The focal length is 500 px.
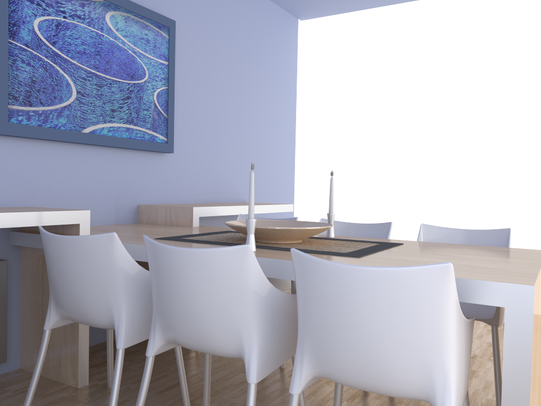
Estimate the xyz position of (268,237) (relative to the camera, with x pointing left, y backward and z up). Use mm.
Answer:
(10, -2145, -150)

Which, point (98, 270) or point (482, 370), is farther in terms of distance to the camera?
point (482, 370)

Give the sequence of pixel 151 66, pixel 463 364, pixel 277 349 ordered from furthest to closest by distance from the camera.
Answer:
pixel 151 66
pixel 277 349
pixel 463 364

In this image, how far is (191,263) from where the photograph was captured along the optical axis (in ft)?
5.03

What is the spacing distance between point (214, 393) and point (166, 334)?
0.76 metres

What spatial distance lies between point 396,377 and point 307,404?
1071mm

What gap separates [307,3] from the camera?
4667mm

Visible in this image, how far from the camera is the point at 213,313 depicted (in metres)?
1.55

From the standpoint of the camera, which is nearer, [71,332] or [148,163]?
[71,332]

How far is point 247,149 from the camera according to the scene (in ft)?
14.3

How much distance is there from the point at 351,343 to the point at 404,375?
151 mm

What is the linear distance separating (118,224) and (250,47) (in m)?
2.11

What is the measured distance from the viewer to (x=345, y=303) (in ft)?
4.22

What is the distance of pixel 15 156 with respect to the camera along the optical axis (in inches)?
99.4

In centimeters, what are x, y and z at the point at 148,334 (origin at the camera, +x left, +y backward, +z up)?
(47, -193, -51)

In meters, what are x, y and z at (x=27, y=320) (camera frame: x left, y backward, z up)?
(1.24, -2.54, -0.60)

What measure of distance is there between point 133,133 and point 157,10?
0.90m

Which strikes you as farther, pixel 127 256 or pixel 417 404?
pixel 417 404

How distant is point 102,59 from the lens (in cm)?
289

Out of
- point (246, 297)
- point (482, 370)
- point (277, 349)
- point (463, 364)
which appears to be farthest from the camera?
point (482, 370)

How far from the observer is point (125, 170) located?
3.16 metres

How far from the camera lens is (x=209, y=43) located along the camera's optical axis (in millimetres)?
3856

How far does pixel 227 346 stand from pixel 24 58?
184 centimetres
